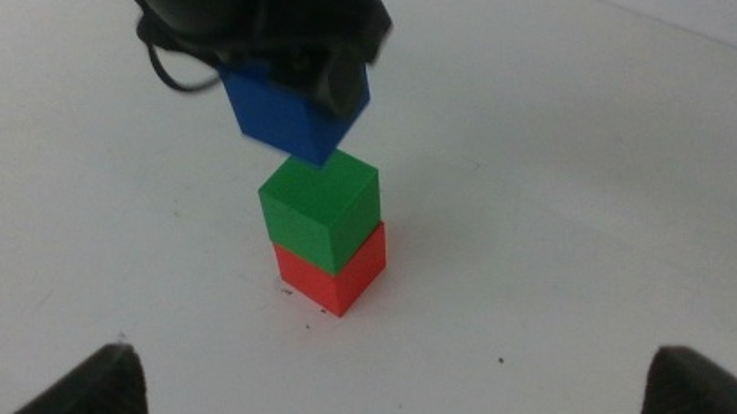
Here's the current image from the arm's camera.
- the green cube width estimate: 7.0 centimeters.
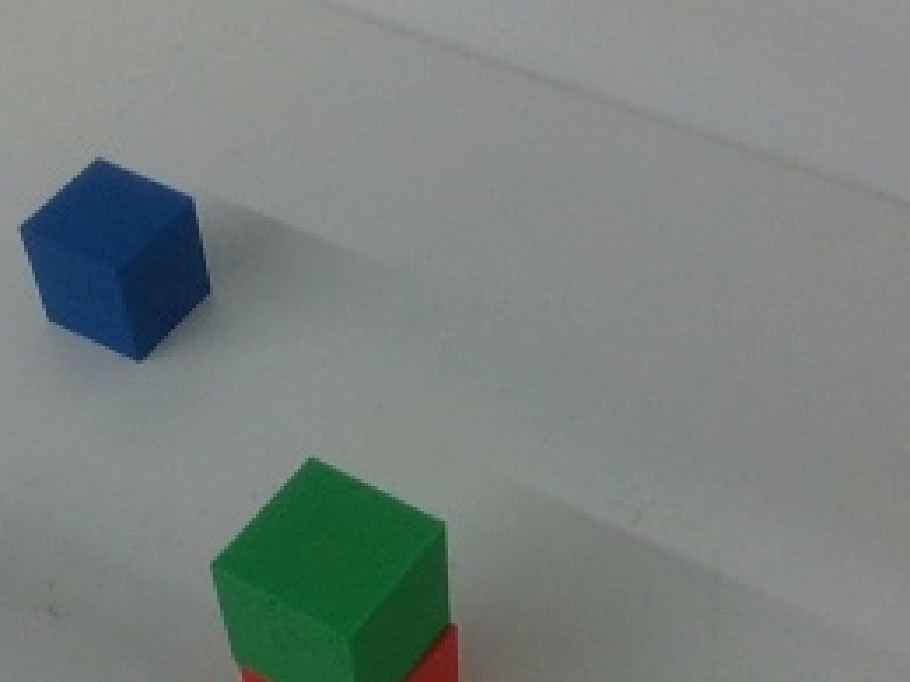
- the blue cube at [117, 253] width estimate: 6.8 centimeters.
